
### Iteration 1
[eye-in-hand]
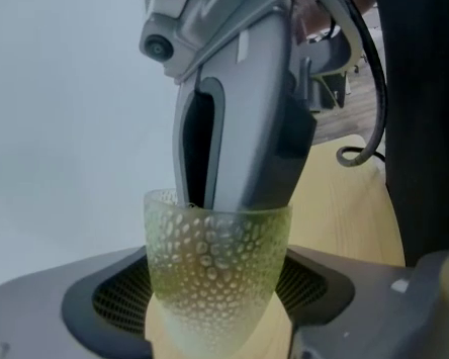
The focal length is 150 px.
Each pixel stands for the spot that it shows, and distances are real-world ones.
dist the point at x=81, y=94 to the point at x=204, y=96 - 53 centimetres
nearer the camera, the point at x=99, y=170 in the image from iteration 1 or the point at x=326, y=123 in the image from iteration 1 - the point at x=99, y=170 in the image from iteration 1

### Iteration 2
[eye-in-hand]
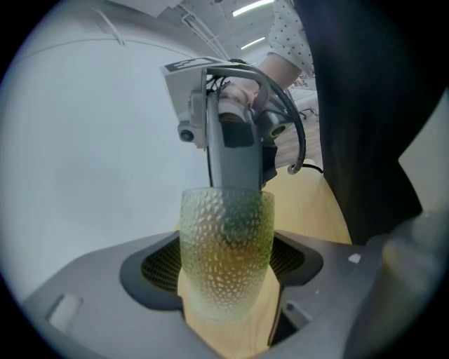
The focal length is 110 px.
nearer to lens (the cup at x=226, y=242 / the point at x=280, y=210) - the cup at x=226, y=242
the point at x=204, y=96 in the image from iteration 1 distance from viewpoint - 9 centimetres
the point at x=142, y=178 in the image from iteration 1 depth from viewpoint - 48 centimetres

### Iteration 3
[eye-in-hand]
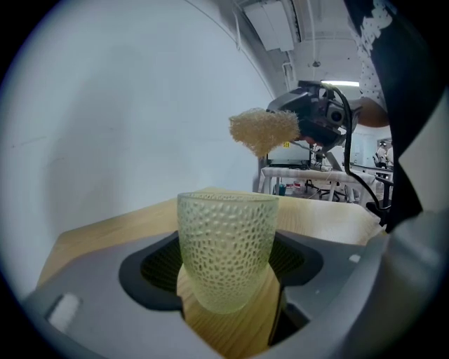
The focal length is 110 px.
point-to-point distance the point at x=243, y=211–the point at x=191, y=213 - 4 centimetres
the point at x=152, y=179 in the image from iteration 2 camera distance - 43 centimetres
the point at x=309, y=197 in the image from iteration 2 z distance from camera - 22 centimetres
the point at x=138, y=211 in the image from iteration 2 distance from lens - 34 centimetres
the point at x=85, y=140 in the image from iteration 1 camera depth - 33 centimetres
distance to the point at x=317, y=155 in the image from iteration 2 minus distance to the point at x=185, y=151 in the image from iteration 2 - 57 centimetres
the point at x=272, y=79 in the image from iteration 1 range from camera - 5 centimetres
